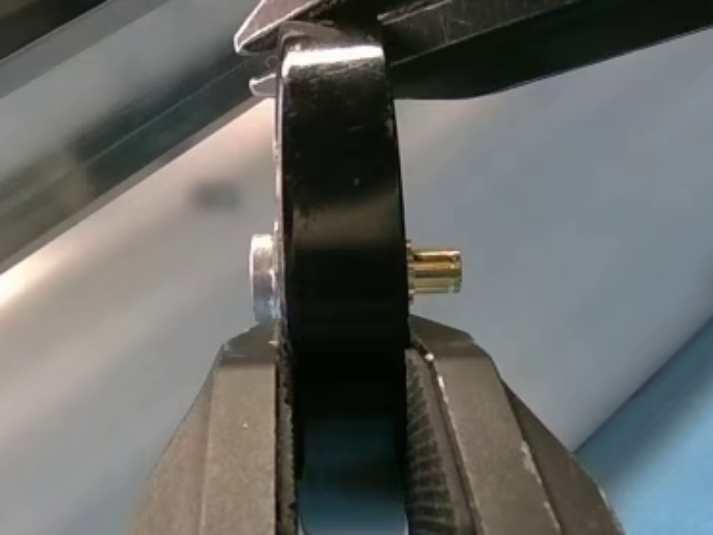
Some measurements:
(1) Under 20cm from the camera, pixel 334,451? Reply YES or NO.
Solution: YES
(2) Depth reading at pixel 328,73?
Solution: 10.0cm
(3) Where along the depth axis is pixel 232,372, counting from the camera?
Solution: 8.1cm
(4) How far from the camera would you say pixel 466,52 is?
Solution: 10.6cm
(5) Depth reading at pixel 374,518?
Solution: 9.6cm
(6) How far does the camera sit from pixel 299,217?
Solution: 9.1cm
